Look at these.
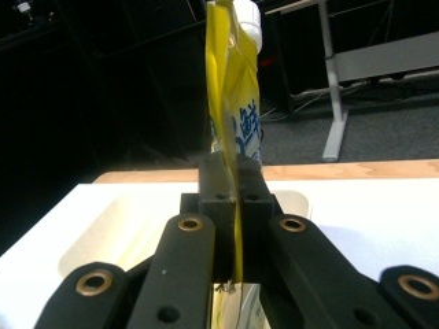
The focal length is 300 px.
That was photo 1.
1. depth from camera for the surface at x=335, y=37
Roughly 71.6 in from the viewpoint.
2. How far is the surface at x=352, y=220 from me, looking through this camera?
It's 13.5 in away.
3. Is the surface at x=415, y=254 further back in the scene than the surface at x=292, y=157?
no
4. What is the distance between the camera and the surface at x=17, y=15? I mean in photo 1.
45.6 in from the camera.
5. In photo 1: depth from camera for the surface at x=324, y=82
It's about 80.9 in away.
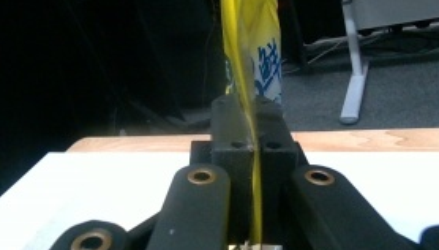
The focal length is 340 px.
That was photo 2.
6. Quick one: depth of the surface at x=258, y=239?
Around 3.2 in.
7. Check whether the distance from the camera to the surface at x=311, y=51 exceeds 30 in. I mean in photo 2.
yes
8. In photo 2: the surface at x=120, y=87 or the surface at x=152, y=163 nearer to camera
Looks like the surface at x=152, y=163.
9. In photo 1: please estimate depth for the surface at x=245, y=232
About 3.1 in.
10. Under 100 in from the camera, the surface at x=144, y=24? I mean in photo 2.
yes
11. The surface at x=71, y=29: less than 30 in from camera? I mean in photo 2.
no
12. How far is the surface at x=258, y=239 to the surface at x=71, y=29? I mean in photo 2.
Best guess: 58.2 in.
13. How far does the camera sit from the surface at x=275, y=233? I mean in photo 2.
About 3.2 in.
